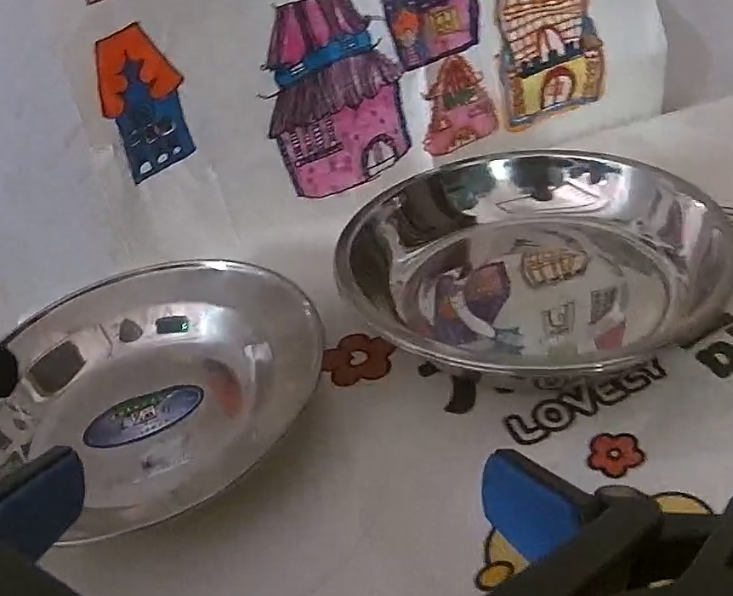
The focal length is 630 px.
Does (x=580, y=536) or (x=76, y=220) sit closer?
(x=580, y=536)

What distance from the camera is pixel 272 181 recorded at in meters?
0.34

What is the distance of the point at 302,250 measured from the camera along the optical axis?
0.32 m

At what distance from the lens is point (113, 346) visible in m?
0.24

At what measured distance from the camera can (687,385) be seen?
20.1cm

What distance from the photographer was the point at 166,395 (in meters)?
0.23

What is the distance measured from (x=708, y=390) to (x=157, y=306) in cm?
21.3

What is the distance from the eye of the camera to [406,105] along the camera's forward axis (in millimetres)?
343

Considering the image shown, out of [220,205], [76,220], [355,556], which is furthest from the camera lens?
[220,205]

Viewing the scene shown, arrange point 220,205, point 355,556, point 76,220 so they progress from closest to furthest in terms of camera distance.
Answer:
point 355,556 < point 76,220 < point 220,205

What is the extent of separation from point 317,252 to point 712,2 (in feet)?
1.17

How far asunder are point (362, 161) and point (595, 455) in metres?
0.22

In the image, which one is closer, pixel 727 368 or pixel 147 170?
pixel 727 368

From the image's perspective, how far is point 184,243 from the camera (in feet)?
1.10

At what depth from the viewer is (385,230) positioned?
27.2 cm

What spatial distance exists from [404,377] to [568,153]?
14.5 centimetres

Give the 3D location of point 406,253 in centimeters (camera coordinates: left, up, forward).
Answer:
(-1.7, 1.9, 26.6)

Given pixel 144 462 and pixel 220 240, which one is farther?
pixel 220 240

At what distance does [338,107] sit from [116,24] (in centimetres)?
12.6

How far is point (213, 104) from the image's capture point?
1.003 ft

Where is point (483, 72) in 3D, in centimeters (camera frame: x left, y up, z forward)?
(-7.0, 13.0, 34.7)

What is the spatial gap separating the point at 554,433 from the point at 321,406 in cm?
8.3

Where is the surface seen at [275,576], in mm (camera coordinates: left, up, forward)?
(25, -80, 167)
